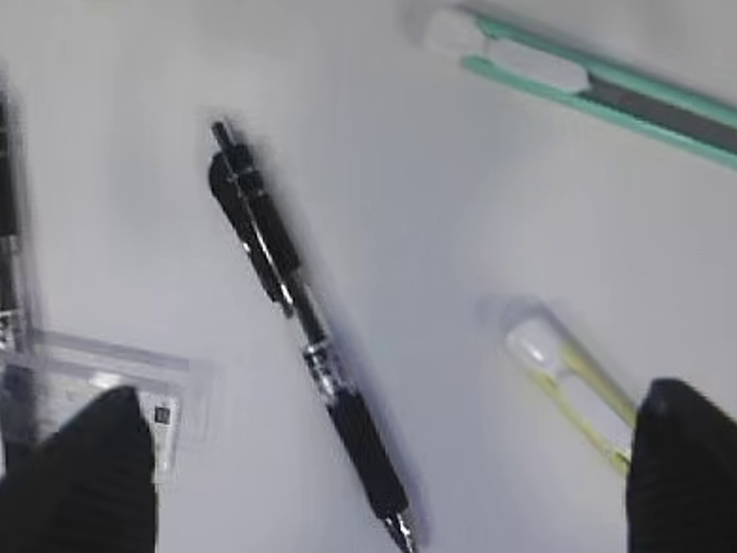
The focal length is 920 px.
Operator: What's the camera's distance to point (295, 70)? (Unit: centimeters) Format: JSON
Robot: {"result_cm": 28.5}
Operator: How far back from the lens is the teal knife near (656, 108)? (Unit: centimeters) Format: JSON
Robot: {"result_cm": 26.3}
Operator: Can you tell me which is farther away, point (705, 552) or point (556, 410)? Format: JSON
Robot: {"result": "point (556, 410)"}
